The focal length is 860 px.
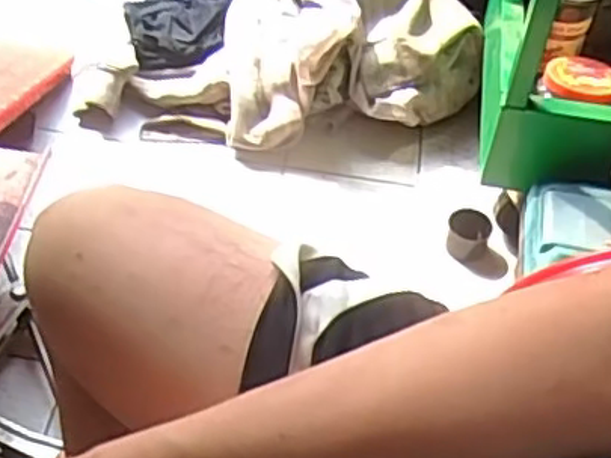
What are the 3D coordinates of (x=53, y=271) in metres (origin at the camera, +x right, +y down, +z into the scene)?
(-0.136, 0.023, 0.464)

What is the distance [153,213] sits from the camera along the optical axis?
1.547 feet

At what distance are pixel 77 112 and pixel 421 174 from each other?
0.50 metres

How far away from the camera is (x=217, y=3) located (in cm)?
135.6

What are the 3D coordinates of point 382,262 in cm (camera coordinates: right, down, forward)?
(11.1, 4.9, 125.4)

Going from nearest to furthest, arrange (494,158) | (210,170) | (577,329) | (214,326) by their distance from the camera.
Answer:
(577,329) → (214,326) → (494,158) → (210,170)

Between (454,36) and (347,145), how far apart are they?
216 millimetres

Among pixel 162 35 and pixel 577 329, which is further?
pixel 162 35

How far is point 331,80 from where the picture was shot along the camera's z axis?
1.23 meters

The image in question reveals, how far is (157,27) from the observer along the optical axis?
52.12 inches

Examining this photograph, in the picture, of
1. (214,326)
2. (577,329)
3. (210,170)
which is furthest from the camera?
(210,170)

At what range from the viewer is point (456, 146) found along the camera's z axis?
129.2 centimetres

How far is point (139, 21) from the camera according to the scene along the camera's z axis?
4.410 ft

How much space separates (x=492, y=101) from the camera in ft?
3.74

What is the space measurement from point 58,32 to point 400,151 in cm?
68.3

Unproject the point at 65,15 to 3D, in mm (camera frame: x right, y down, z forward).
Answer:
(-422, -376, 1522)

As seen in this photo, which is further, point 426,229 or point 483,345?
point 426,229

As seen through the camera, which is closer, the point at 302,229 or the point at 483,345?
the point at 483,345

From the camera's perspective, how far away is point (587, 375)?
33.9cm

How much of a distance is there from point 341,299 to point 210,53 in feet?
3.02

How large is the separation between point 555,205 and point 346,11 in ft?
1.34

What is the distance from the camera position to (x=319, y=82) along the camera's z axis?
1178mm

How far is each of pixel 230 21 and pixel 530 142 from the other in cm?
53.0
